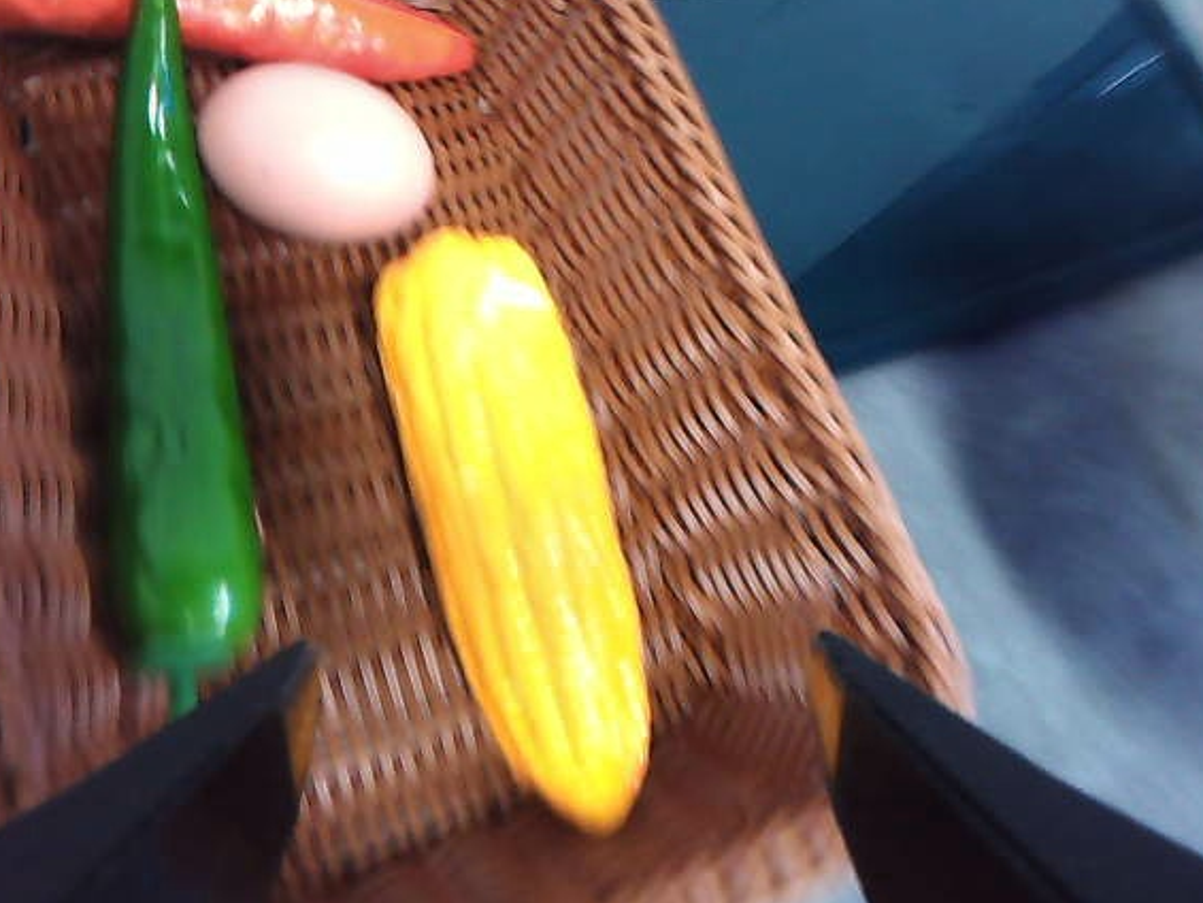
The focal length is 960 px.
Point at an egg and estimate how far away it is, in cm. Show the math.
Pixel: (316, 152)
Endpoints: (201, 152), (431, 152)
Size in pixels = 431 − 201 = 230 px
Actual size ≈ 5.8 cm
Distance = focal length × actual size ÷ size in pixels = 960 × 5.8 ÷ 230 = 24.2 cm
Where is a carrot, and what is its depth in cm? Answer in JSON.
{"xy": [275, 5], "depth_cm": 25.4}
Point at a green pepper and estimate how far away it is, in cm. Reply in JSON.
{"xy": [175, 388], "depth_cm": 22.3}
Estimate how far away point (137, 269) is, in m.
0.232
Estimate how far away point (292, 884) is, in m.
0.219
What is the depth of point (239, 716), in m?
0.100
